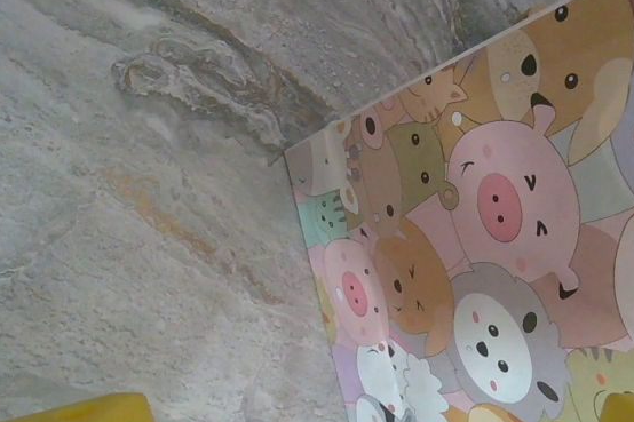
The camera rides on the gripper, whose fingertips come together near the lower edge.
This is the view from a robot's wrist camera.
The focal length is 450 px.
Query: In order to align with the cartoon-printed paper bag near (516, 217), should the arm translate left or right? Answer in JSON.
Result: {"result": "right"}
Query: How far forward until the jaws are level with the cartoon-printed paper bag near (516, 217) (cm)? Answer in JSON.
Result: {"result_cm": 9.0}
